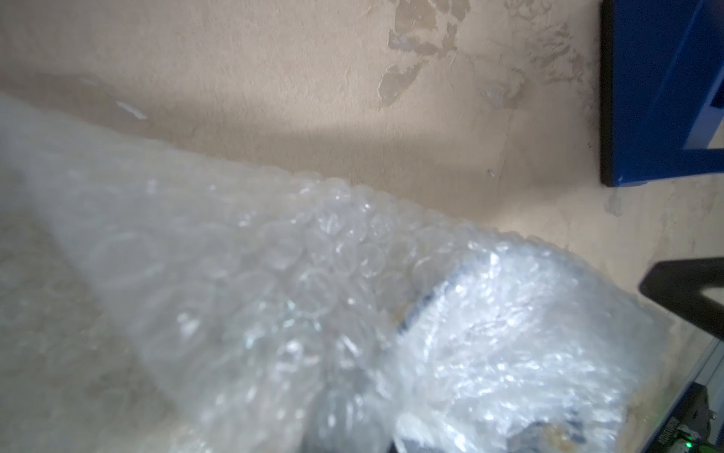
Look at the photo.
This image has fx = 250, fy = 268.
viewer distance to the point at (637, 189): 23.2 centimetres.
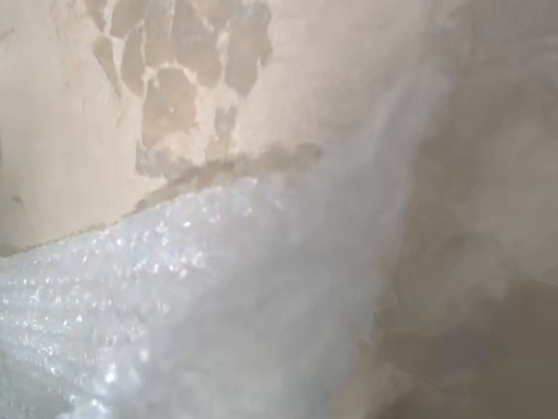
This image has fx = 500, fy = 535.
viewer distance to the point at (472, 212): 8.3 centimetres.
